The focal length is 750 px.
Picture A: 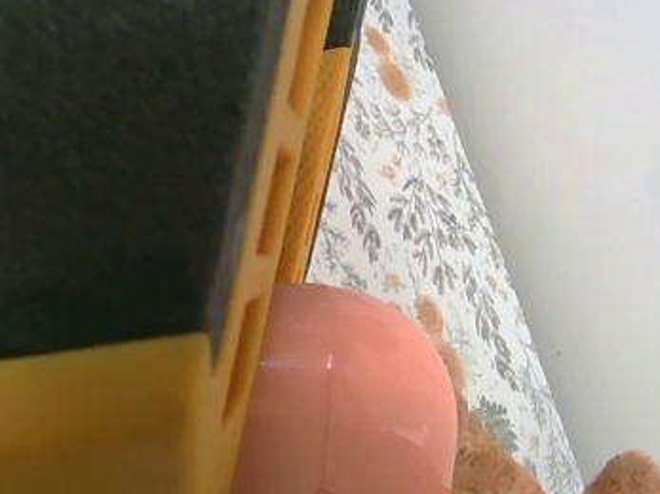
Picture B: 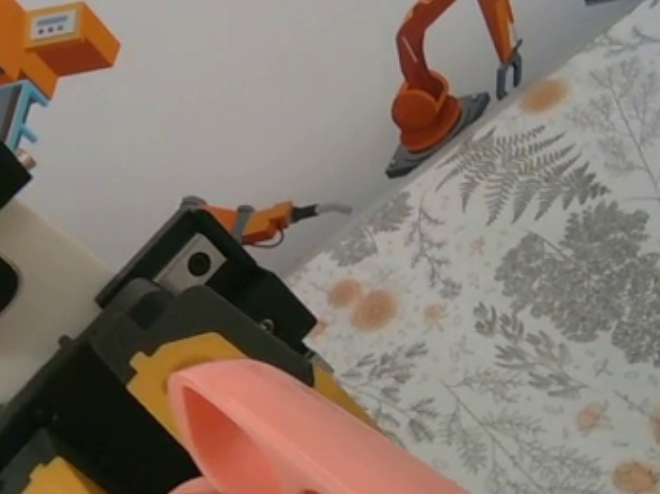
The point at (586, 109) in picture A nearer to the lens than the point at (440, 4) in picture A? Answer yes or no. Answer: Yes.
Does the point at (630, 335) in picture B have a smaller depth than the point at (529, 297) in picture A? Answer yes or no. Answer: Yes.
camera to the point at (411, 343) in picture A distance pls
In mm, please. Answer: 78 millimeters.
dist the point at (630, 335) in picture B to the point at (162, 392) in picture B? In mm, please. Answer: 410 millimeters.
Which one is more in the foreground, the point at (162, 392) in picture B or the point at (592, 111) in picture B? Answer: The point at (162, 392) in picture B.
